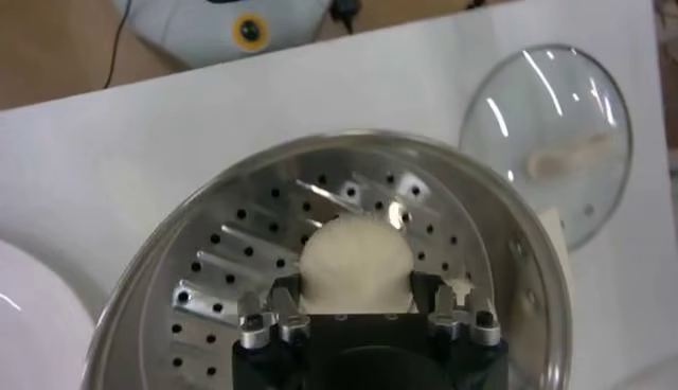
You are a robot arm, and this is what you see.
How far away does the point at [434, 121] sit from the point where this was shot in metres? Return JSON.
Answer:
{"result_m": 0.433}
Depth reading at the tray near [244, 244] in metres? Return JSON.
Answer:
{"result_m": 0.243}
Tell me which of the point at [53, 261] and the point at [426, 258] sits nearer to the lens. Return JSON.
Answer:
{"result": "point at [426, 258]"}
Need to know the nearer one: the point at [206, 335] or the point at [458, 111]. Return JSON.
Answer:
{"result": "point at [206, 335]"}
